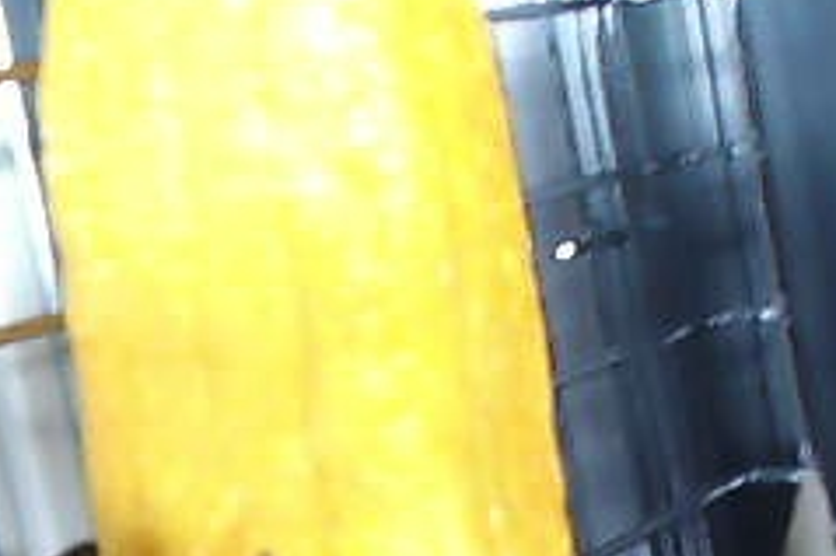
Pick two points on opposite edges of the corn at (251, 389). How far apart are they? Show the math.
Physical span: about 4.0 cm
Opposite edges: (81, 410), (546, 355)
Span in pixels = sqrt((546 - 81)^2 + (410 - 355)^2) = 468 px
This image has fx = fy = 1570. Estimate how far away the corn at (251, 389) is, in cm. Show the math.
Depth = focal length * physical span / span in pixels = 1570 * 4.0 / 468 = 13.4 cm
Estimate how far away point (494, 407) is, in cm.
13.2
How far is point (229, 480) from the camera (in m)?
0.128
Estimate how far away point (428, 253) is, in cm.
12.9
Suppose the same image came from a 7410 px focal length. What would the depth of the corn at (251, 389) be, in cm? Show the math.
Depth = focal length * physical span / span in pixels = 7410 * 4.0 / 468 = 63.3 cm
